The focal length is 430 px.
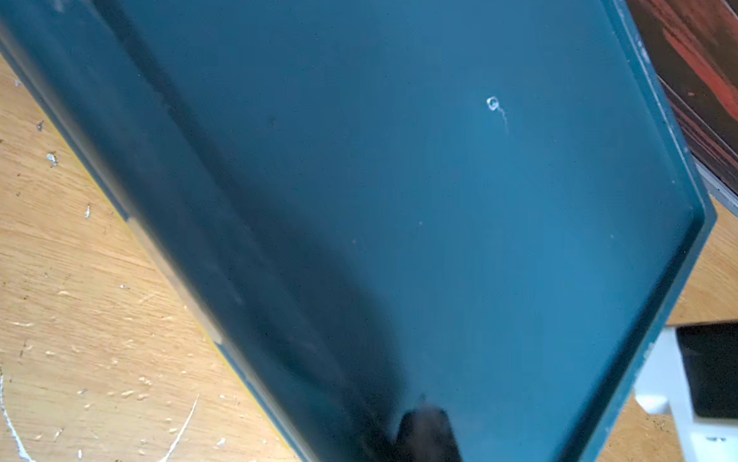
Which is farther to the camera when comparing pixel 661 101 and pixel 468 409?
pixel 661 101

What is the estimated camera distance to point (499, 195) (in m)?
0.128

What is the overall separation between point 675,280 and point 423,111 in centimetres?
12.9

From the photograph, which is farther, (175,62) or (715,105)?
(715,105)

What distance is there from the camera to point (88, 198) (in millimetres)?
275

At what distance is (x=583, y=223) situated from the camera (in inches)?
5.79

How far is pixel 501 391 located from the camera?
0.399 feet

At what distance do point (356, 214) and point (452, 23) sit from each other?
6.4 centimetres

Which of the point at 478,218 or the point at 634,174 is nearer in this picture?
the point at 478,218

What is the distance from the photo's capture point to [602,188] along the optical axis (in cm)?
15.4

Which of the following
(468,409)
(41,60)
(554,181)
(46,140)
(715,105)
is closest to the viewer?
(41,60)

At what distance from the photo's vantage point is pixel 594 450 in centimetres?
13.3

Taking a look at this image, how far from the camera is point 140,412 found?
284mm

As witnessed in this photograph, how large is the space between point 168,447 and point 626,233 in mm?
286

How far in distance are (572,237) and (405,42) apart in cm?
8.5

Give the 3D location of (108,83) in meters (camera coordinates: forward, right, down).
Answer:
(0.074, -0.043, -0.024)

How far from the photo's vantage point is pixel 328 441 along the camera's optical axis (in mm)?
92

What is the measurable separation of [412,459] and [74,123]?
0.262 feet

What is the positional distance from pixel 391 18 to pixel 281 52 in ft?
0.113

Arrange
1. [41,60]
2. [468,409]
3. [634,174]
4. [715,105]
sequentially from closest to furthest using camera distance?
[41,60], [468,409], [634,174], [715,105]

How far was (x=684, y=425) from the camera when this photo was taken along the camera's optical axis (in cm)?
15.8

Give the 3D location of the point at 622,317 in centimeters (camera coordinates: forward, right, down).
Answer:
(15.3, 9.4, 3.0)

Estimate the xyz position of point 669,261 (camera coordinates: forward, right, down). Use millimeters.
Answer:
(173, 129, 12)
